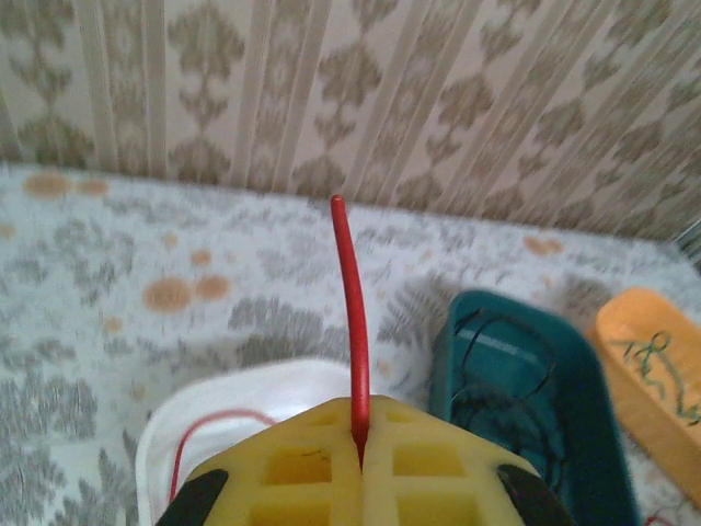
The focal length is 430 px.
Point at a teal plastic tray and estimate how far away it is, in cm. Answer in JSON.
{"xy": [527, 351], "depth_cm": 45.5}
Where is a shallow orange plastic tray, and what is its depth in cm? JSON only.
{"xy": [646, 340], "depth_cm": 53.9}
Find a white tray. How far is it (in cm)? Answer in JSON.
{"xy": [280, 389], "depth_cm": 32.6}
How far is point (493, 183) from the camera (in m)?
0.595
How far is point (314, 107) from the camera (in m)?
0.461
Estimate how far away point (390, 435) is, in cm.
7.3
